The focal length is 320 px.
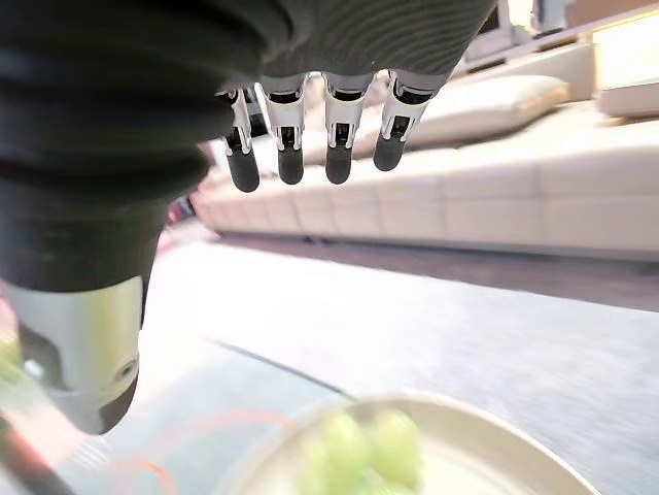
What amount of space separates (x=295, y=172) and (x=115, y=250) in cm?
13.2

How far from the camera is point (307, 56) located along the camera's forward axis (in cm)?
8.5

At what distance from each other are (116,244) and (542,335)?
943mm

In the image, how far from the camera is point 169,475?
0.948 feet

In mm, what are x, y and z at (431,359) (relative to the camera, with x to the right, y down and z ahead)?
(293, 236, 826)

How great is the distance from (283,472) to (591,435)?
0.631 m

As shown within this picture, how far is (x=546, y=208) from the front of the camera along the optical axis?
2.961 ft

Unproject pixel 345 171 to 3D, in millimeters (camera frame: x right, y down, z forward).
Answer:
(18, -57, 199)

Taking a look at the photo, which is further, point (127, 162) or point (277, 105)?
point (277, 105)

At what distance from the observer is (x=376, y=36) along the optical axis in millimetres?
82

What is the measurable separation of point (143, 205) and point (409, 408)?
19.3cm

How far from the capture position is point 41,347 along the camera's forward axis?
0.233ft

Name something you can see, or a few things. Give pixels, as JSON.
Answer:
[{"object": "plate", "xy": [494, 454]}, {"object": "grapes", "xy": [366, 454]}]

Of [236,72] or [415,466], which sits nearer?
[236,72]

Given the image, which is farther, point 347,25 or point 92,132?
point 347,25

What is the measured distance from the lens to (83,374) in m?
0.077

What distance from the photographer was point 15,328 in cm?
7.3

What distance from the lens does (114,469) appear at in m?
0.309
